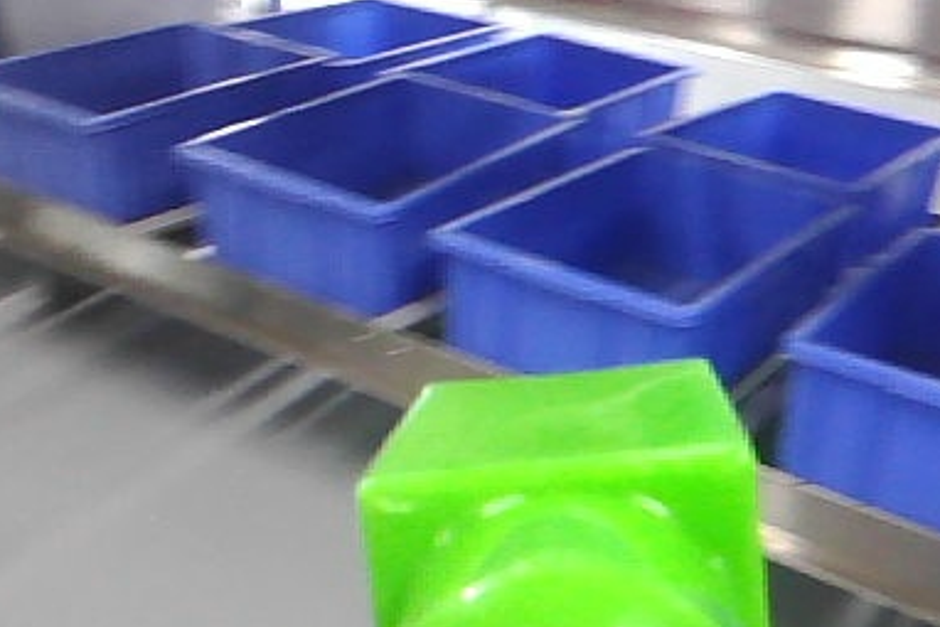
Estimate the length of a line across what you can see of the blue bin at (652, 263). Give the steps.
Actual span ≈ 51.3 cm
Endpoints: (443, 253), (834, 272)
Apparent span = √((834 - 443)² + (272 - 253)²) = 391 px
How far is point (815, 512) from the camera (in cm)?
122.0
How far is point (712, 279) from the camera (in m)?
1.800
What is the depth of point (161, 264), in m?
1.768
